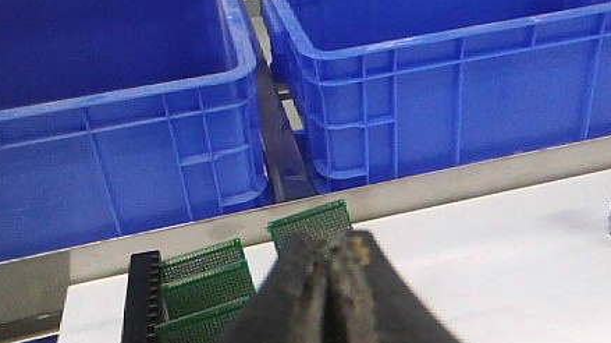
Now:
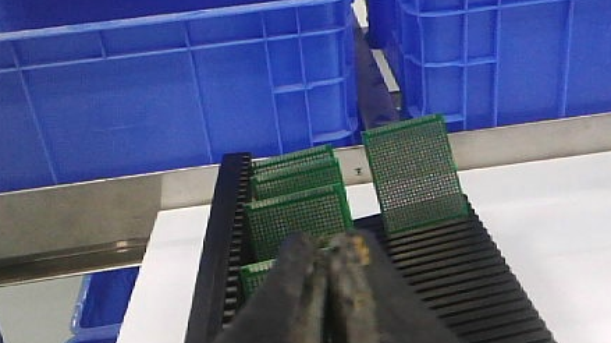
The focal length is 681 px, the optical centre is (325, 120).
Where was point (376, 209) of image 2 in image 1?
hidden
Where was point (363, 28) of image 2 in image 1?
[268, 62]
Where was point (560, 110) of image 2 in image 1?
[454, 157]
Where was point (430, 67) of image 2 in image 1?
[333, 129]
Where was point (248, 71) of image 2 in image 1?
[152, 147]
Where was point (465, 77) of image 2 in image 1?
[366, 136]
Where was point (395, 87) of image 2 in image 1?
[301, 130]
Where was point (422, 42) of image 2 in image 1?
[324, 106]
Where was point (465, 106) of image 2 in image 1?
[368, 161]
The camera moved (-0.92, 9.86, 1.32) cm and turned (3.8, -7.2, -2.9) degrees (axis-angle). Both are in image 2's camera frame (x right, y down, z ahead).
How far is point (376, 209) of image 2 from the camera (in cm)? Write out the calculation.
Same point in image 1: hidden, so can't triangulate
Depth by eye ~ 57.6 cm
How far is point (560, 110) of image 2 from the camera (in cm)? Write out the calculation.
Same point in image 1: (454, 157)
Lens distortion: small
Without the rotation = (454, 157) rotated by (-3.8, 7.2, 2.9) degrees = (543, 214)
Parallax in y = 214 - 110 = 104 px
Pixels from centre = 214 - 120 = 94 px
Depth = (focal length * move down - pixels from centre * move ahead) / parallax = (681 * 9.86 - 94 * 1.32) / 104 = (6714.66 - 124.08) / 104 = 6590.58 / 104 = 63.4 cm
